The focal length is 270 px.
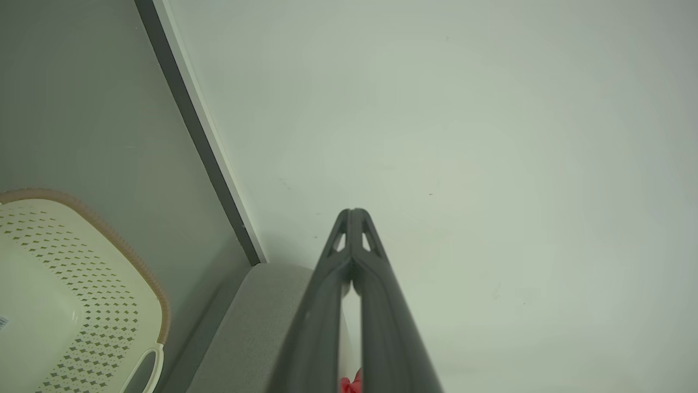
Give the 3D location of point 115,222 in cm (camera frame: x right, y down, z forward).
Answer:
(-44.0, 2.5, 48.1)

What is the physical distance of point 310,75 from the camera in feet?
1.807

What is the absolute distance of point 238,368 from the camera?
0.548 meters

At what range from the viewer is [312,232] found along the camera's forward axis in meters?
0.767

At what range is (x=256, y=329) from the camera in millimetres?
622

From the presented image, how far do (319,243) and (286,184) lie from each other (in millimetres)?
205

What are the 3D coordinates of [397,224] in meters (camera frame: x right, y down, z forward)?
(0.127, 0.042, 0.712)

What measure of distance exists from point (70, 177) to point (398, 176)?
62.3 centimetres

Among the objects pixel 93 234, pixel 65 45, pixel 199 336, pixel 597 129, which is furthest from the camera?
pixel 199 336

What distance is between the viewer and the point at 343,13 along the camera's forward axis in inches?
19.29

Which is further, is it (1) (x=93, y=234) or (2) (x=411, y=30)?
(2) (x=411, y=30)

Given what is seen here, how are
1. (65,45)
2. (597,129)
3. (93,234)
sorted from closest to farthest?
(93,234) < (65,45) < (597,129)

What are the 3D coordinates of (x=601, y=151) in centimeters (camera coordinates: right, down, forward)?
(52.0, -11.9, 52.7)

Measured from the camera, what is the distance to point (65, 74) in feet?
1.305

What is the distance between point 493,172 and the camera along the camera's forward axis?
593mm

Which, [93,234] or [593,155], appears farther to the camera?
[593,155]

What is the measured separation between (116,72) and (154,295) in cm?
43.3

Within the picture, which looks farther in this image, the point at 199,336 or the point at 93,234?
the point at 199,336

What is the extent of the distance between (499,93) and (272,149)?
20.03 inches

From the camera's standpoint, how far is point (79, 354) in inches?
14.86

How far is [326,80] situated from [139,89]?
0.391m

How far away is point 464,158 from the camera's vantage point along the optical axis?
603 mm

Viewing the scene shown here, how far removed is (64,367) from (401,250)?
0.691m
